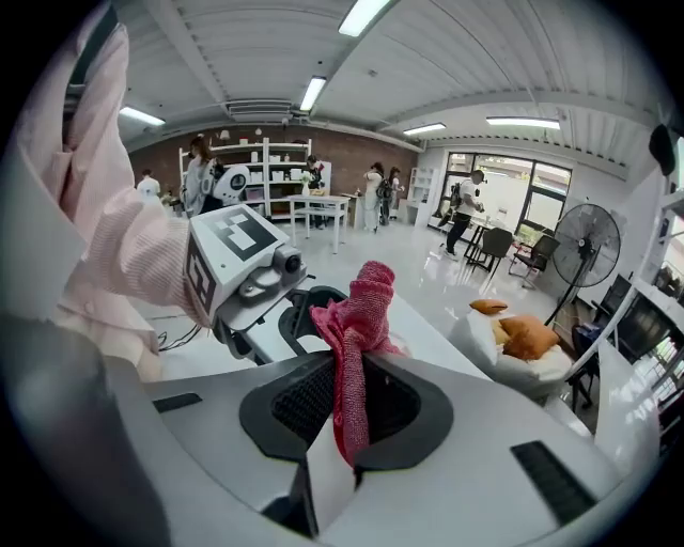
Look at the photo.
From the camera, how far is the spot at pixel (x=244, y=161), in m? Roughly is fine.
Roughly 2.71 m from the viewpoint.
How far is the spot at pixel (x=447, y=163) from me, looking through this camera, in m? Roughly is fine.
Estimated at 3.61 m.
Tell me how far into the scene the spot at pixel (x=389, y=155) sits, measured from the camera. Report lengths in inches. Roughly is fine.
Approximately 152 in.
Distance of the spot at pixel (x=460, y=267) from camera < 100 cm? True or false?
False.
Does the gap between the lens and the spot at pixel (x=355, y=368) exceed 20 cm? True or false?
False.
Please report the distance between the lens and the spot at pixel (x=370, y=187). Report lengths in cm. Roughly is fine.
I'd say 289 cm.
